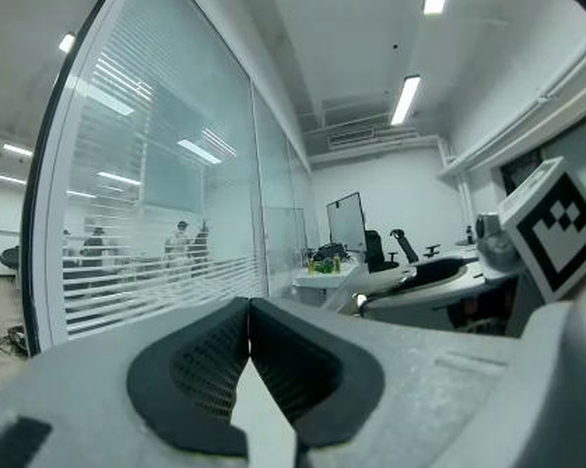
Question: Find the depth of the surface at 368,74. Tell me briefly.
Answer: Somewhere near 272 centimetres.

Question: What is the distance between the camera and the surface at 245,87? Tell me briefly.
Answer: The surface at 245,87 sits about 126 centimetres away.

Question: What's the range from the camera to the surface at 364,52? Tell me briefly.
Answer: Roughly 225 centimetres from the viewpoint.

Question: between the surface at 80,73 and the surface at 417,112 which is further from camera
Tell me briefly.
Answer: The more distant is the surface at 417,112.

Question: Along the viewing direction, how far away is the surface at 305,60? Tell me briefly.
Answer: Close to 229 centimetres.

